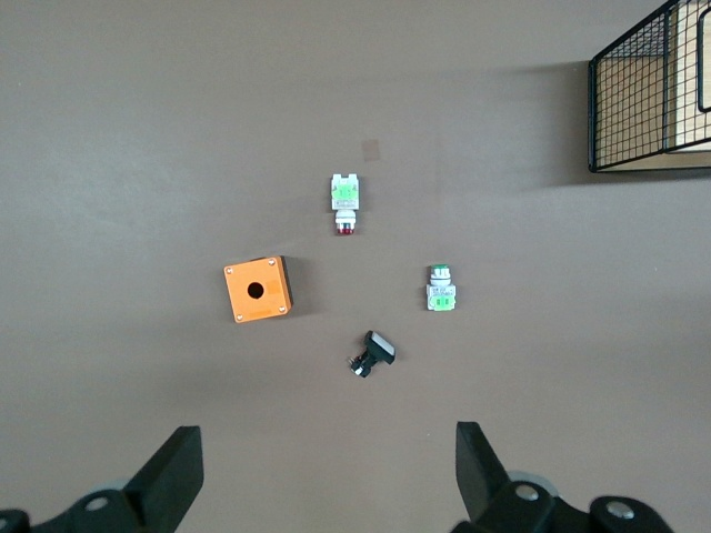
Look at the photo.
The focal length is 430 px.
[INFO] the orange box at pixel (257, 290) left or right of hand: left
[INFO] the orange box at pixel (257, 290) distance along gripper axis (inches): 16.3
